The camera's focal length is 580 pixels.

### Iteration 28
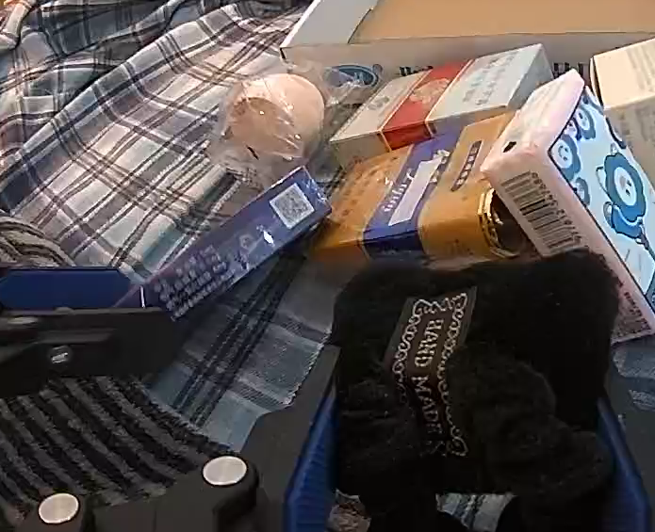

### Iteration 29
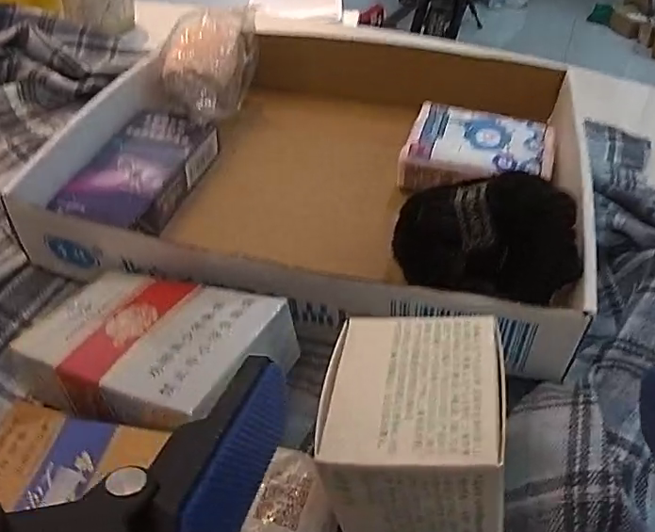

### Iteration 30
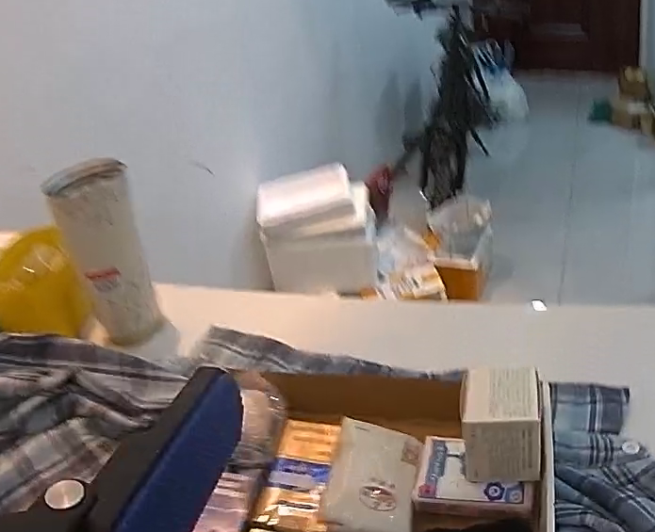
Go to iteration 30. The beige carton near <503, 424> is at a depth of 29.1 cm.
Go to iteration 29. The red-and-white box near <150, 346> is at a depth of 16.7 cm.
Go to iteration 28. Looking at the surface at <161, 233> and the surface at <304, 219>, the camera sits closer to the surface at <304, 219>.
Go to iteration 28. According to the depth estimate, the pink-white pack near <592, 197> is 13.8 cm from the camera.
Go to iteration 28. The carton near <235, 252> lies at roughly 19.7 cm from the camera.
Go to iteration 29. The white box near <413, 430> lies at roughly 12.6 cm from the camera.
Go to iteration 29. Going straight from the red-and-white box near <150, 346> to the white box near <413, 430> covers 8.4 cm.
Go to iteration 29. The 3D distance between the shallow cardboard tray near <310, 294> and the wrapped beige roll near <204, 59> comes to 16.6 cm.
